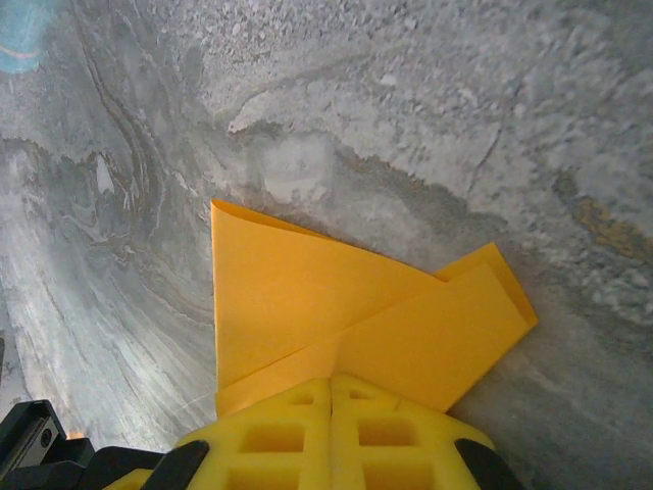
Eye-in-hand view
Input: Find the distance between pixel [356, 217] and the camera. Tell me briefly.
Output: Pixel [356, 217] appears at a camera distance of 81 mm.
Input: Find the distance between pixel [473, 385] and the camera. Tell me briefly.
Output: Pixel [473, 385] appears at a camera distance of 70 mm.
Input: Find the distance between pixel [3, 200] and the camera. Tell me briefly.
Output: Pixel [3, 200] appears at a camera distance of 414 mm.
